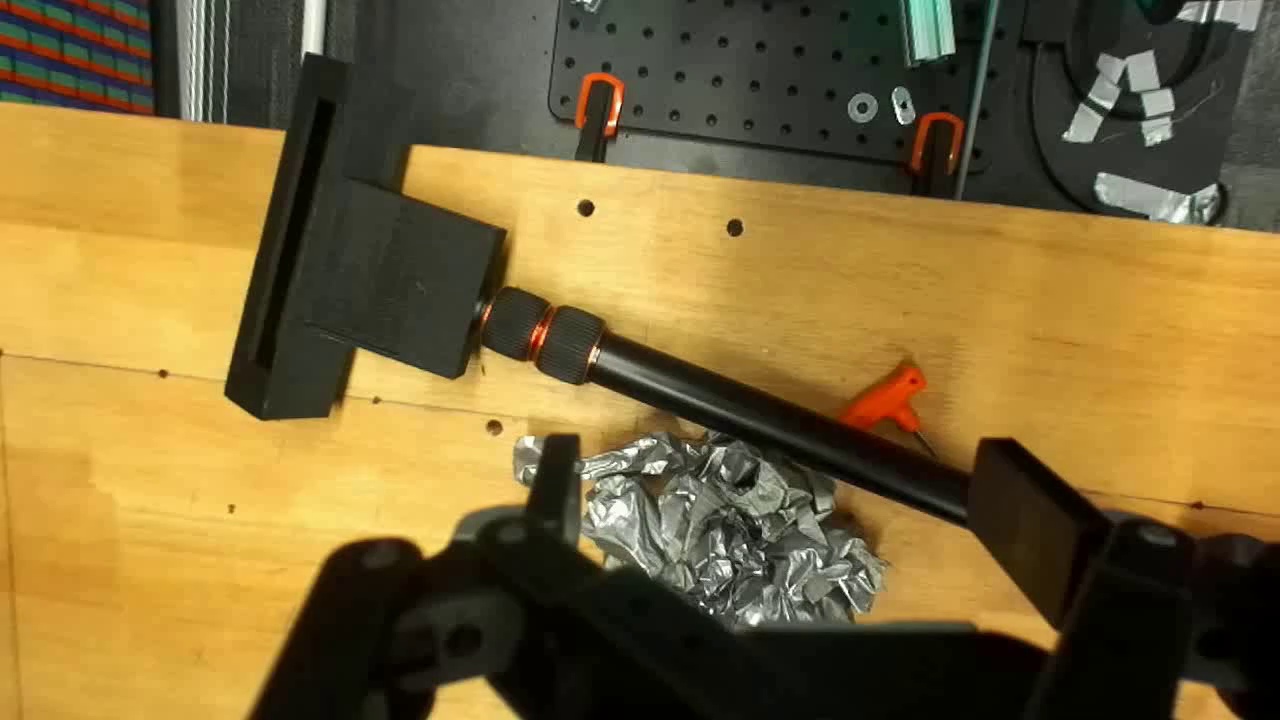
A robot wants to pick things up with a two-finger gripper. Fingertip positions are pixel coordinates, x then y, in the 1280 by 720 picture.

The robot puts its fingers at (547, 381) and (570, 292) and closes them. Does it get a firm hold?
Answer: No

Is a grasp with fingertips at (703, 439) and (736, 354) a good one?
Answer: Yes

